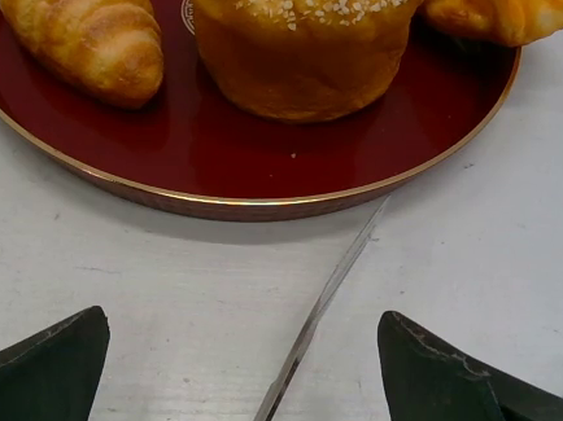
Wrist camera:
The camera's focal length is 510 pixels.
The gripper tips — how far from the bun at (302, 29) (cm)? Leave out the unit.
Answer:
11.5
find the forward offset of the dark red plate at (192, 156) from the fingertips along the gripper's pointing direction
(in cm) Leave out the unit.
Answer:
11.0
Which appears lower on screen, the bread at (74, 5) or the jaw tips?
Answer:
the jaw tips
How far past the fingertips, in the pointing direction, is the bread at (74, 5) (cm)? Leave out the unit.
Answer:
15.2
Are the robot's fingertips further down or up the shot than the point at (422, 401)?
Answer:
up
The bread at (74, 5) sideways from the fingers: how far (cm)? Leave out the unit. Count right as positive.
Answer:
-7.9
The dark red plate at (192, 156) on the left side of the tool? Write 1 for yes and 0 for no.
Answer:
1
